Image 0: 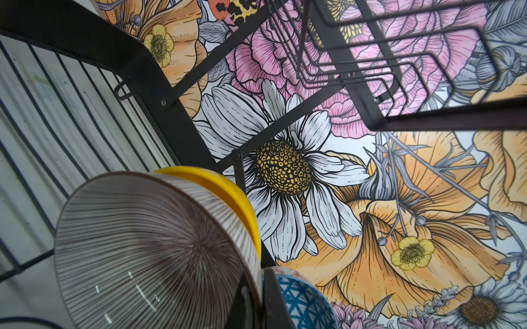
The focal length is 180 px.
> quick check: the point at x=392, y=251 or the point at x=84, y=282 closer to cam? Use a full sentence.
Between the point at x=392, y=251 and the point at x=84, y=282, the one more in the foreground is the point at x=84, y=282.
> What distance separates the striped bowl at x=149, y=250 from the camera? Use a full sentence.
The striped bowl at x=149, y=250 sits 116 millimetres from the camera.
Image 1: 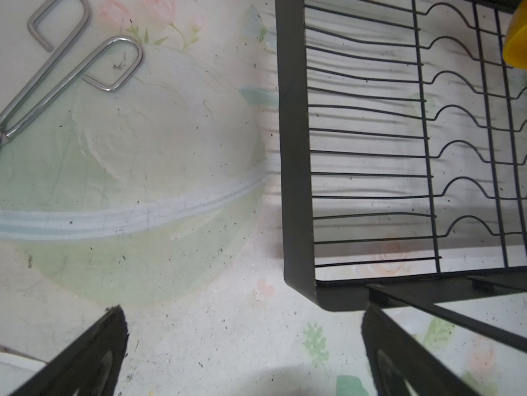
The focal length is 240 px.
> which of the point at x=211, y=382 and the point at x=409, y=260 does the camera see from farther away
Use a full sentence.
Between the point at x=211, y=382 and the point at x=409, y=260, the more distant from the lens is the point at x=409, y=260.
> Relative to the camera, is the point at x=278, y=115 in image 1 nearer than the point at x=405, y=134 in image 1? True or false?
true
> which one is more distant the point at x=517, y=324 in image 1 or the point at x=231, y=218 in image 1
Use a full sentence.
Out of the point at x=517, y=324 in image 1 and the point at x=231, y=218 in image 1, the one further from the camera is the point at x=517, y=324 in image 1.
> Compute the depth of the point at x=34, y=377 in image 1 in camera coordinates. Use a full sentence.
The point at x=34, y=377 in image 1 appears at a camera distance of 59 millimetres.
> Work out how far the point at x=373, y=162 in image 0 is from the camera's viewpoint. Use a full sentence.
The point at x=373, y=162 in image 0 lies at roughly 291 millimetres from the camera.
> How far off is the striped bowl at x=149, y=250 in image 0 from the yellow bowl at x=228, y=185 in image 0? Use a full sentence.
The estimated distance from the striped bowl at x=149, y=250 in image 0 to the yellow bowl at x=228, y=185 in image 0 is 62 millimetres.
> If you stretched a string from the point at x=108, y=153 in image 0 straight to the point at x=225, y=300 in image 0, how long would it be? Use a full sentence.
The distance separating the point at x=108, y=153 in image 0 and the point at x=225, y=300 in image 0 is roughly 173 millimetres.
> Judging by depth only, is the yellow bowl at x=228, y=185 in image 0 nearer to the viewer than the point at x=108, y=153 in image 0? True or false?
true
